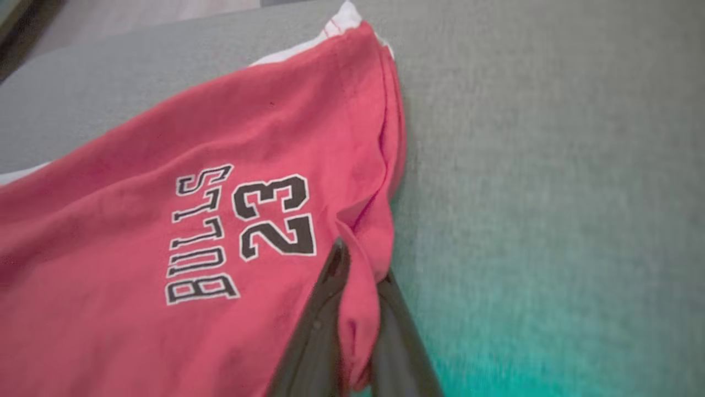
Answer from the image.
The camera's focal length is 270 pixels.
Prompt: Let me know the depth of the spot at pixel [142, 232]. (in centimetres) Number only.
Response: 14.6

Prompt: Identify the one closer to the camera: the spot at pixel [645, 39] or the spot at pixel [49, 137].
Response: spot at pixel [645, 39]

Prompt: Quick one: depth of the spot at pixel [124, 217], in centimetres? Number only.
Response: 14.7

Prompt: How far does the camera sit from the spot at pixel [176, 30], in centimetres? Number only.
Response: 22.5

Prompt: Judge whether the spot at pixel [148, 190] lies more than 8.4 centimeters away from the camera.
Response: yes

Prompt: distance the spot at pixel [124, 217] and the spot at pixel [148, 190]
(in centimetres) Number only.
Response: 2.0

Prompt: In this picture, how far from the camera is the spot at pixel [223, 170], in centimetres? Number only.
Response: 14.3

